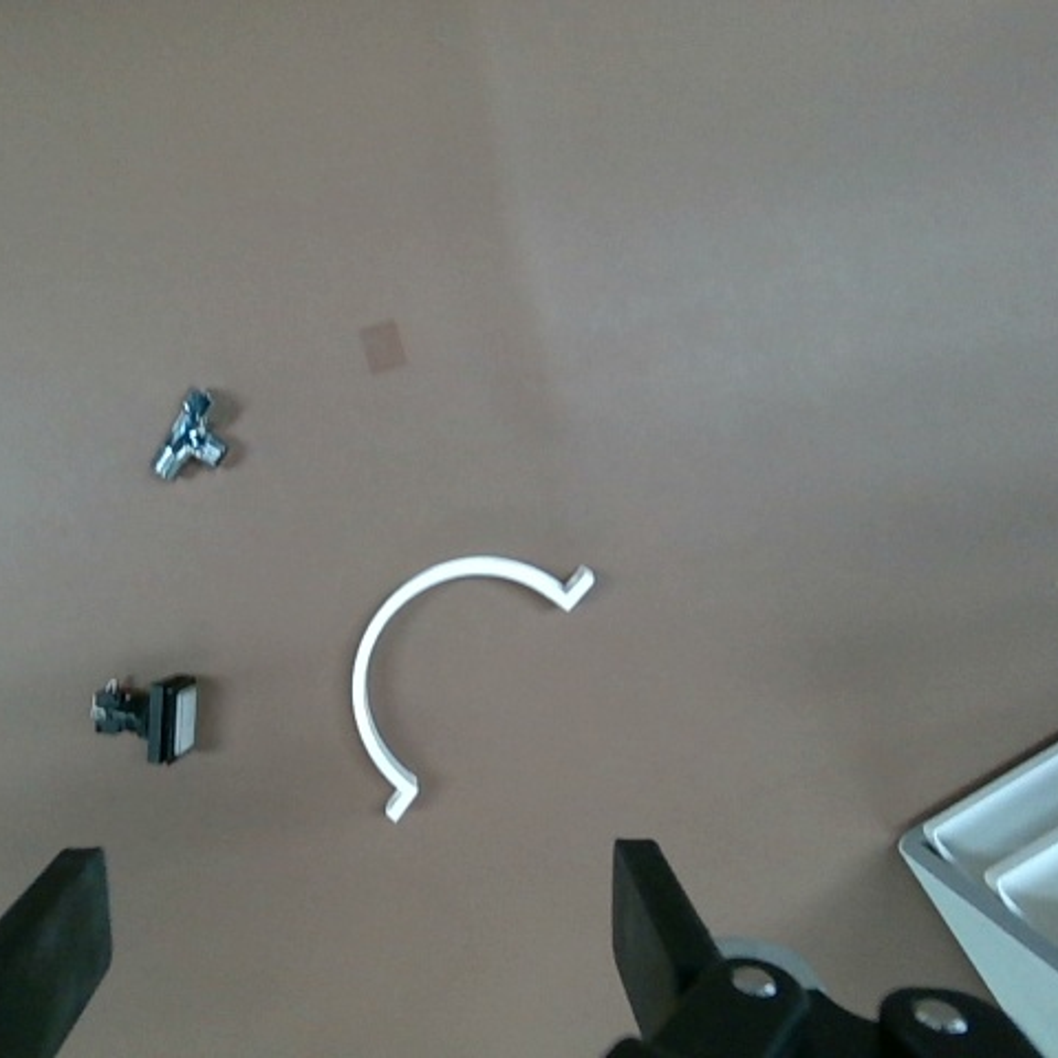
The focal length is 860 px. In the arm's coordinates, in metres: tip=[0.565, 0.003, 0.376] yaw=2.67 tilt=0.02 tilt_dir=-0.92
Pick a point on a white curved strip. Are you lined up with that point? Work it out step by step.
White curved strip: pixel (492, 567)
Going straight down, the gripper lands at: (415, 592)
Error right in the image ≈ 0.049 m
Error up in the image ≈ 0.015 m
Image right, in the arm's axes = (cos(yaw), sin(yaw)) = (cos(2.67), sin(2.67)) = (-0.891, 0.454)
Image up, in the arm's axes = (-sin(yaw), cos(yaw)) = (-0.454, -0.891)
Move = error right × image right + error up × image up = 0.049 × (-0.891, 0.454) + 0.015 × (-0.454, -0.891) = (-0.050, 0.009) m
New position = tip + move = (0.565, 0.003) + (-0.050, 0.009) = (0.515, 0.012) m
Length of the move = √((-0.050)² + 0.009²) = 0.051 m
Lined up (within 0.02 m)? 0.051 ≥ 0.02, so no
